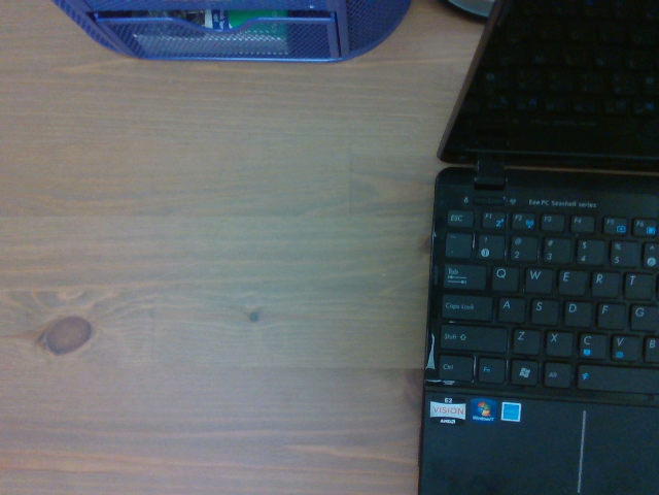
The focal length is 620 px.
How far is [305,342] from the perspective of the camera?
367 millimetres

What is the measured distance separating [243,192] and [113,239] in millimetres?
82

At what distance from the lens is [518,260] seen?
34.3 cm

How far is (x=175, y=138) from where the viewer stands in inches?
14.74

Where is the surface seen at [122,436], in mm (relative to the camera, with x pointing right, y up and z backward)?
(-122, -114, -369)

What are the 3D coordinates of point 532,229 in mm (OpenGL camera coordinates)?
(111, 7, -345)

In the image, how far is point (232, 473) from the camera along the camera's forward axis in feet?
1.199

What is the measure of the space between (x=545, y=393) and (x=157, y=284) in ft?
0.748

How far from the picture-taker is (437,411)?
13.50 inches

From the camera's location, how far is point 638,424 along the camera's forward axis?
13.24 inches

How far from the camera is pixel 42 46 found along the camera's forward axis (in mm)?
380

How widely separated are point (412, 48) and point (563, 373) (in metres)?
0.202

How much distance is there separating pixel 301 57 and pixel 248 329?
164 mm

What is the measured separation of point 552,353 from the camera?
33.8 centimetres

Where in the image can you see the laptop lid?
[565, 83]
